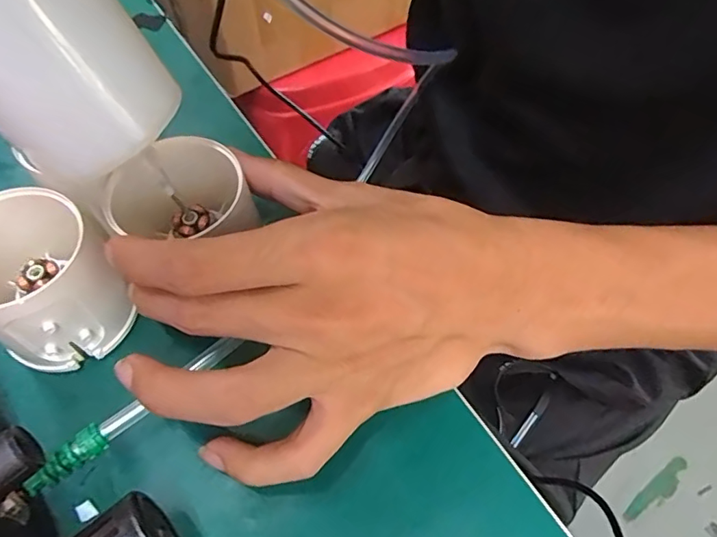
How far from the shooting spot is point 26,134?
0.156m

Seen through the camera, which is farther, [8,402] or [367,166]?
[367,166]

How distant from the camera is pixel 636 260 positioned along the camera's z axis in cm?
19.9

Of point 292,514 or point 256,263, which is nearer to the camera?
point 256,263

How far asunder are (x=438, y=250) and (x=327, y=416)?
0.069 m

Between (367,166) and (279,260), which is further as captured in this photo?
(367,166)

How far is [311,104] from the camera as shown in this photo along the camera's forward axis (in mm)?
721

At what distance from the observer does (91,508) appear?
7.34 inches

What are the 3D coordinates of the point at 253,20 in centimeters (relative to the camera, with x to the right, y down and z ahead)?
(-11.9, -28.2, 59.9)

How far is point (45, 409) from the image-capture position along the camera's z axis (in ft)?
0.675

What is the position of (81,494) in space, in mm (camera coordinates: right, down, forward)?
(-99, 81, 189)

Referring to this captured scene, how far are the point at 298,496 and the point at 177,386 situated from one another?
0.064 meters

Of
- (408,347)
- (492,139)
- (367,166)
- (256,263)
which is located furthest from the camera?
(367,166)

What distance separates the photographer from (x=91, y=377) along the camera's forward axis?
0.700ft

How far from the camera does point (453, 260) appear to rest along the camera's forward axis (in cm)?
18.9

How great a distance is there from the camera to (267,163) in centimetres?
21.2

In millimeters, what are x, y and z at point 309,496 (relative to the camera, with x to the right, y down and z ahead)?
(-17, 83, 191)

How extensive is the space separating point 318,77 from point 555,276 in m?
0.581

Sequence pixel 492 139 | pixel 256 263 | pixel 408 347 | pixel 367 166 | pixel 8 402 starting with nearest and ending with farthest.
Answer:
pixel 256 263 → pixel 408 347 → pixel 8 402 → pixel 492 139 → pixel 367 166

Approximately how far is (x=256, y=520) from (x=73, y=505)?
0.212 ft

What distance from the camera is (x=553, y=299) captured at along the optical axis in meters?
0.199

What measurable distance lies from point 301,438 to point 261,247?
0.067m

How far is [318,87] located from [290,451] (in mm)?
617
